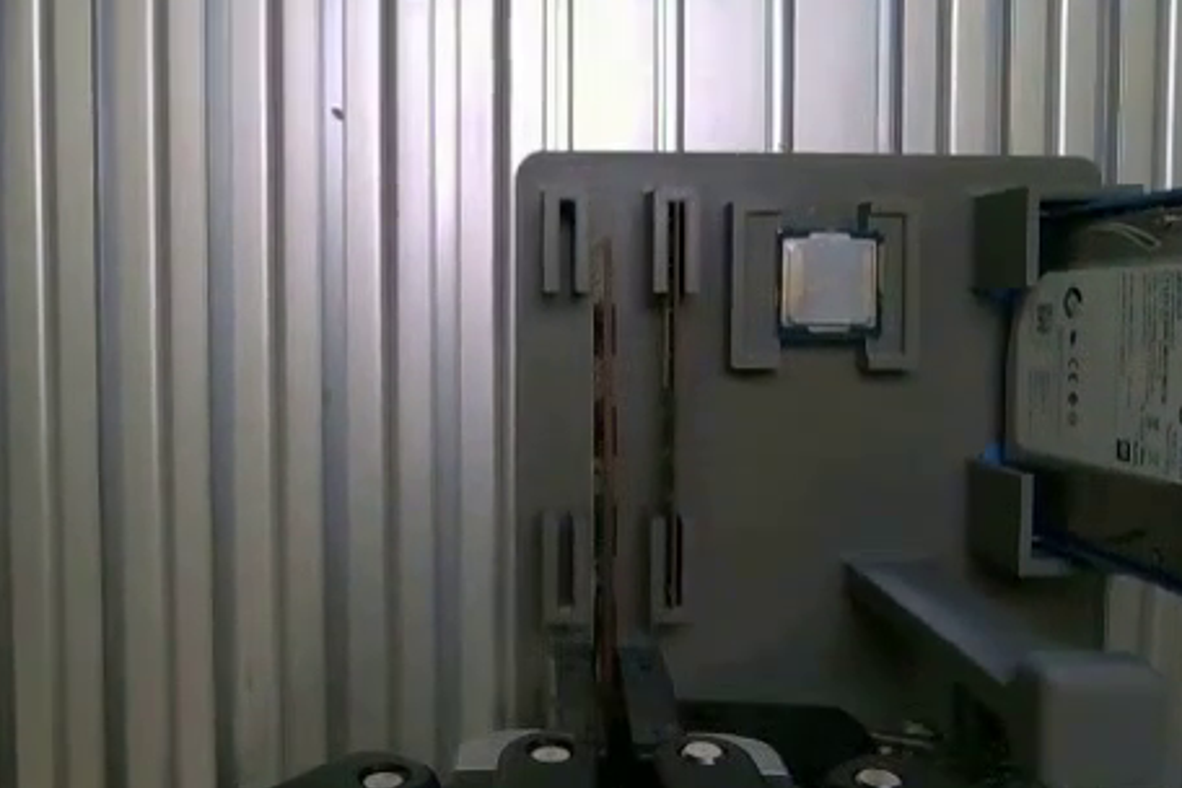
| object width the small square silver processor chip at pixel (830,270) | 33 millimetres |
